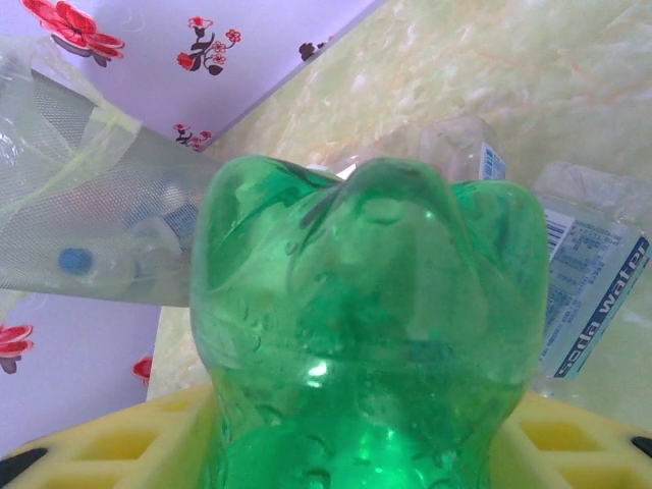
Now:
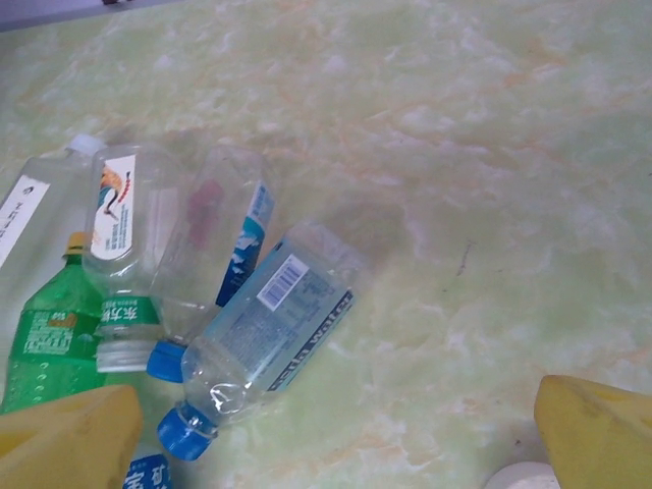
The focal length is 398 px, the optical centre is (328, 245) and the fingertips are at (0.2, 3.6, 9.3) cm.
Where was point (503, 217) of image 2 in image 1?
out of view
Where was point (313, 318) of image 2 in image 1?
[598, 278]
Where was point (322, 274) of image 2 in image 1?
[595, 223]
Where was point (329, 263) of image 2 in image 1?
[602, 207]
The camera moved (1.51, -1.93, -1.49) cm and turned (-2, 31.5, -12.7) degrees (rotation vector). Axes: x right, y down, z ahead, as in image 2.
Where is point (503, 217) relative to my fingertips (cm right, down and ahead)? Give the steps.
In image 1: out of view, so can't triangulate
Depth by eye ≈ 27.6 cm
Right of the camera = (x − centre x) × depth / focal length = (503 − 328) × 27.6 / 398 = 12.1 cm
Down from the camera = (y − centre y) × depth / focal length = (217 − 245) × 27.6 / 398 = -1.9 cm
Offset = (right, down, depth) − fingertips = (12.1, -1.9, 27.6) − (0.2, 3.6, 9.3) = (11.9, -5.5, 18.3) cm
Would the fingertips close on that exact spot? no
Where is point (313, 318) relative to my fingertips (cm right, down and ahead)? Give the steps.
In image 1: (598, 278)
Lens distortion: small
Without the rotation = (598, 278) rotated by (2, -31.5, 12.7) degrees = (338, 286)
Parallax in y = 286 − 318 = -32 px
Pixels from centre = 286 − 245 = 41 px
Depth = (focal length × move down − pixels from centre × move ahead) / parallax = (398 × (-1.93) − 41 × (-1.49)) / (-32) = (-768.14 − (-61.09)) / (-32) = -707.05 / (-32) = 22.1 cm
Right of the camera = (x − centre x) × depth / focal length = (313 − 328) × 22.1 / 398 = -0.8 cm
Down from the camera = (y − centre y) × depth / focal length = (318 − 245) × 22.1 / 398 = 4.1 cm
Offset = (right, down, depth) − fingertips = (-0.8, 4.1, 22.1) − (0.2, 3.6, 9.3) = (-1.0, 0.5, 12.8) cm
Would the fingertips close on that exact spot? no
